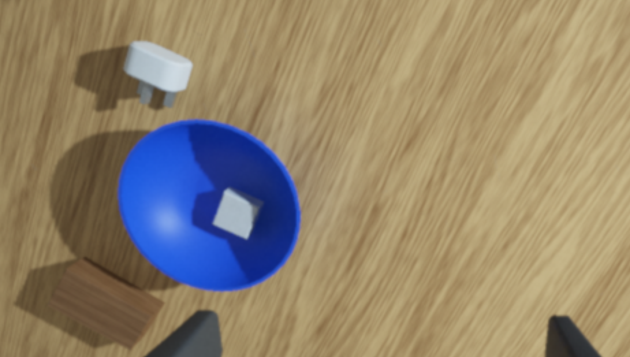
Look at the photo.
Q: So how far away from us is the bowl near 189,199 in this picture, in mm? No need to be exact.
A: ~481 millimeters.
Q: From the camera, how far is the charger near 156,70, in mm? No need to be exact.
A: ~423 millimeters.
Q: what depth is the block near 238,212 at
Answer in mm. No need to be exact.
A: ~456 millimeters.
Q: Give the depth of the spot at 541,54 relative to the camera. Answer in mm. No need to be exact.
A: ~391 millimeters.
Q: Can you tell how far the spot at 196,177 is from the camera, in mm? No need to be exact.
A: ~474 millimeters.
